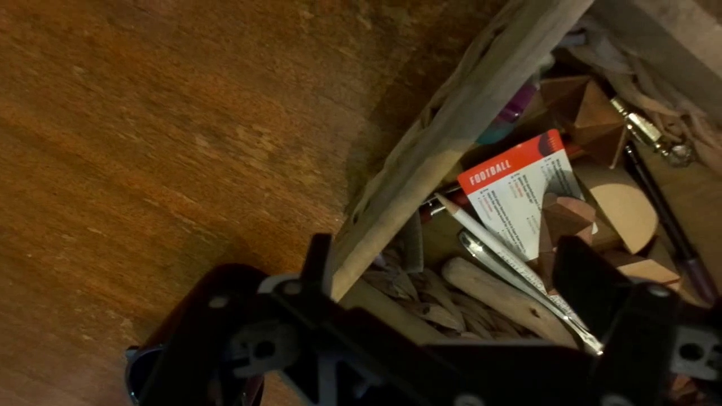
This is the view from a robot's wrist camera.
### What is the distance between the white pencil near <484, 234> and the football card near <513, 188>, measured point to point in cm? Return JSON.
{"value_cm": 3.6}

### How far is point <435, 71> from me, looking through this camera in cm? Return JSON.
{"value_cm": 26.2}

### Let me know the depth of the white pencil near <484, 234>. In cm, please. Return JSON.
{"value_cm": 27.6}

